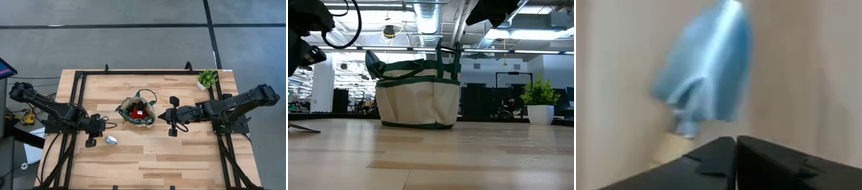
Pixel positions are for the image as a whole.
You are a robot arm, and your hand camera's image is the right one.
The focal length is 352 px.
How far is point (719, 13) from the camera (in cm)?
19.9
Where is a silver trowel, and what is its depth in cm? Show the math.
Position in the image: (704, 68)
Edges: (661, 70), (739, 101)
Apparent span = √((739 − 661)² + (101 − 70)²) = 84 px
Real span ≈ 4.6 cm
Distance = focal length × real span ÷ apparent span = 352 × 4.6 ÷ 84 = 19.3 cm
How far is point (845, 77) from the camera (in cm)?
21.5
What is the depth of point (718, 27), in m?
0.197
